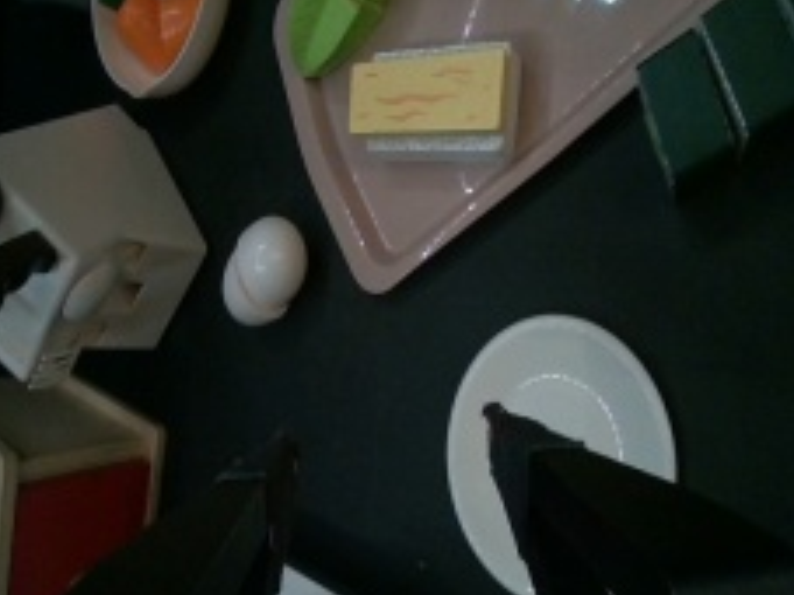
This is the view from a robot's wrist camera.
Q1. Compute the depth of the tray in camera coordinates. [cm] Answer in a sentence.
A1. The tray has a depth from the camera of 26.7 cm.

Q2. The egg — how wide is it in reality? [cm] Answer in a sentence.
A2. The width across the egg works out to 3.8 cm.

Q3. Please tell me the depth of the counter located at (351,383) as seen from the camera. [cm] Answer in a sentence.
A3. The distance between the lens and the counter is 32.2 cm.

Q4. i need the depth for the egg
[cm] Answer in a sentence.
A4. The egg has a depth from the camera of 30.1 cm.

